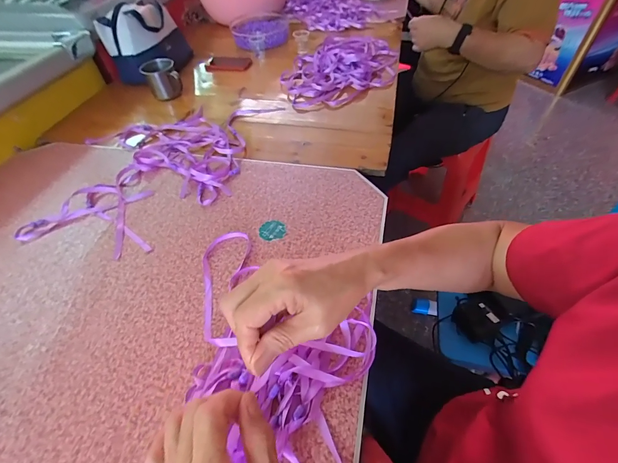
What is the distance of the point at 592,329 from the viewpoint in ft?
0.738

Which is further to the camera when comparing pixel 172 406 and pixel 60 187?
pixel 60 187

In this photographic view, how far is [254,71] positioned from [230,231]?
0.667 m

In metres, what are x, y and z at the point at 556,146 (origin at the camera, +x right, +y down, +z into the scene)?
(1.211, -0.415, 1.532)

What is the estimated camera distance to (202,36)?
1176mm

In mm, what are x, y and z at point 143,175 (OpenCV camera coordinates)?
(-337, -114, 636)

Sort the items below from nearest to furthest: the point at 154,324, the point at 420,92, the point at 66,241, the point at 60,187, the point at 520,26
the point at 154,324 → the point at 66,241 → the point at 60,187 → the point at 520,26 → the point at 420,92

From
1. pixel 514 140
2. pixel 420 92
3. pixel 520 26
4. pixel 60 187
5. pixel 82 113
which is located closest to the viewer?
pixel 60 187

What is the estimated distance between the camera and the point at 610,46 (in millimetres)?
1541

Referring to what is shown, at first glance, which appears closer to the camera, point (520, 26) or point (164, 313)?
point (164, 313)

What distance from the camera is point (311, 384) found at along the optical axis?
0.360 m

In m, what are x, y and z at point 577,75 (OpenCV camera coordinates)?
(1.414, -0.820, 1.647)

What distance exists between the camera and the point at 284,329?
0.251 m

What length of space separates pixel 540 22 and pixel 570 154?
1.101 m

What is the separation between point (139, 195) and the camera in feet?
1.949

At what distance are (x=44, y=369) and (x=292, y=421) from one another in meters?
0.323

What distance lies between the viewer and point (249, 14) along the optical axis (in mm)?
1086

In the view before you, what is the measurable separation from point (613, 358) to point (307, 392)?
270 millimetres

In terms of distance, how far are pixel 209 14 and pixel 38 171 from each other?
926mm

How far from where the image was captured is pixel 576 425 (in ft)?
0.680

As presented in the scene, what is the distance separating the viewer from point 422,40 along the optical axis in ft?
2.574

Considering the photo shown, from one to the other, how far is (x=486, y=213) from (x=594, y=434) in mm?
1355

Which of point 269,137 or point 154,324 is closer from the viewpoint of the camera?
point 154,324
